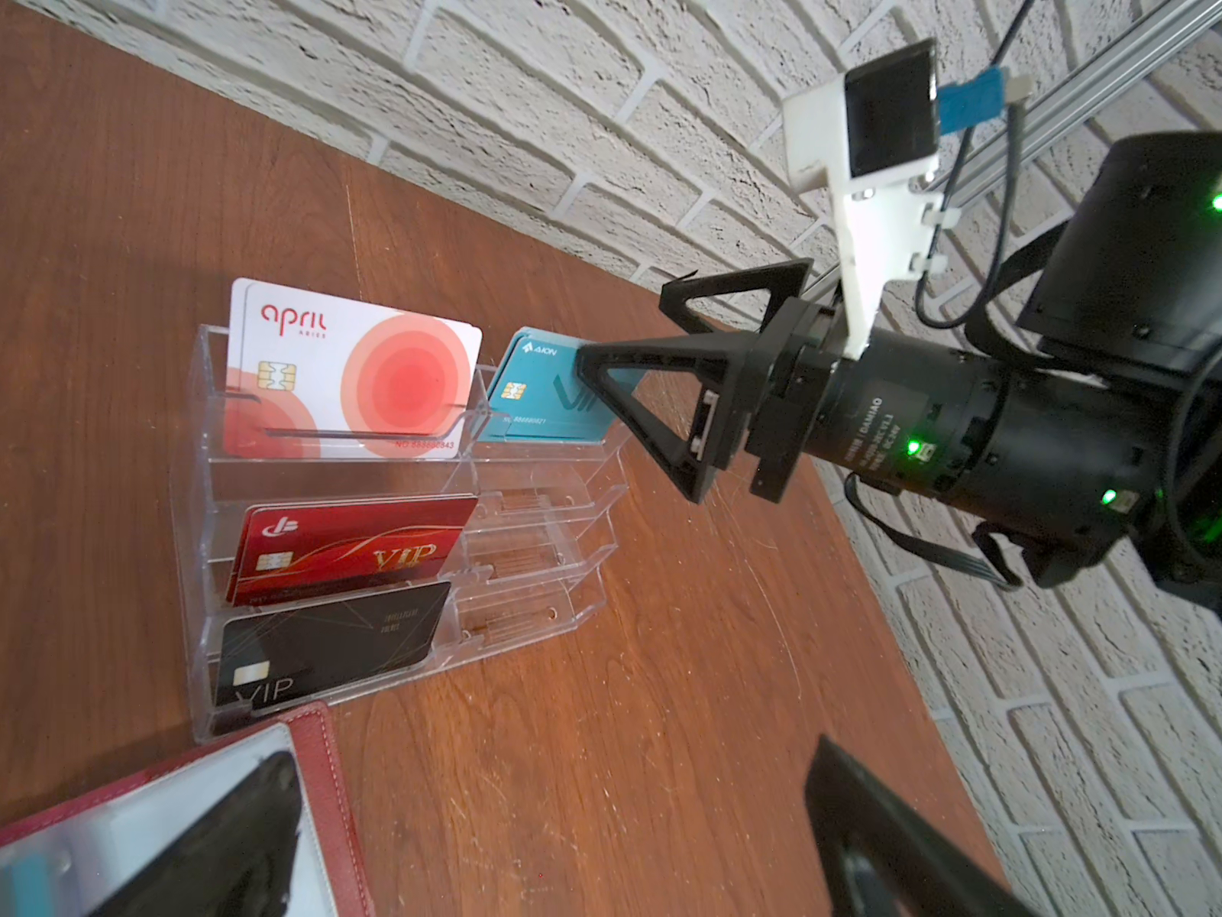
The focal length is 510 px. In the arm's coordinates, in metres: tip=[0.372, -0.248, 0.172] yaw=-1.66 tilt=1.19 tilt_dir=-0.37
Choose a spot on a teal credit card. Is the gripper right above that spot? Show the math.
Teal credit card: at (541, 403)
Spot straight below the gripper: (315, 836)
Gap right in the image ≈ 0.034 m
Gap up in the image ≈ 0.152 m
Image right, in the arm's axes = (cos(yaw), sin(yaw)) = (cos(-1.66), sin(-1.66)) = (-0.089, -0.996)
Image up, in the arm's axes = (-sin(yaw), cos(yaw)) = (0.996, -0.089)
Move = gap right * image right + gap up * image up = 0.034 * (-0.089, -0.996) + 0.152 * (0.996, -0.089) = (0.148, -0.047) m
Goal = tip + move = (0.372, -0.248) + (0.148, -0.047) = (0.520, -0.295) m
Distance to move = sqrt(0.148^2 + (-0.047)^2) = 0.155 m
Lined up (within 0.02 m)? 0.155 >= 0.02, so no
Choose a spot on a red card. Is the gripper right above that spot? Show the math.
Red card: at (312, 549)
Spot straight below the gripper: (315, 836)
Gap right in the image ≈ -0.037 m
Gap up in the image ≈ 0.077 m
Image right, in the arm's axes = (cos(yaw), sin(yaw)) = (cos(-1.66), sin(-1.66)) = (-0.089, -0.996)
Image up, in the arm's axes = (-sin(yaw), cos(yaw)) = (0.996, -0.089)
Move = gap right * image right + gap up * image up = -0.037 * (-0.089, -0.996) + 0.077 * (0.996, -0.089) = (0.080, 0.030) m
Goal = tip + move = (0.372, -0.248) + (0.080, 0.030) = (0.452, -0.218) m
Distance to move = sqrt(0.080^2 + 0.030^2) = 0.085 m
Lined up (within 0.02 m)? 0.085 >= 0.02, so no
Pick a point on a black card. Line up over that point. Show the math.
Black card: at (292, 654)
Spot straight below the gripper: (315, 836)
Gap right in the image ≈ -0.032 m
Gap up in the image ≈ 0.049 m
Image right, in the arm's axes = (cos(yaw), sin(yaw)) = (cos(-1.66), sin(-1.66)) = (-0.089, -0.996)
Image up, in the arm's axes = (-sin(yaw), cos(yaw)) = (0.996, -0.089)
Move = gap right * image right + gap up * image up = -0.032 * (-0.089, -0.996) + 0.049 * (0.996, -0.089) = (0.052, 0.028) m
Goal = tip + move = (0.372, -0.248) + (0.052, 0.028) = (0.424, -0.220) m
Distance to move = sqrt(0.052^2 + 0.028^2) = 0.059 m
Lined up before the move (within 0.02 m)? 0.059 >= 0.02, so no
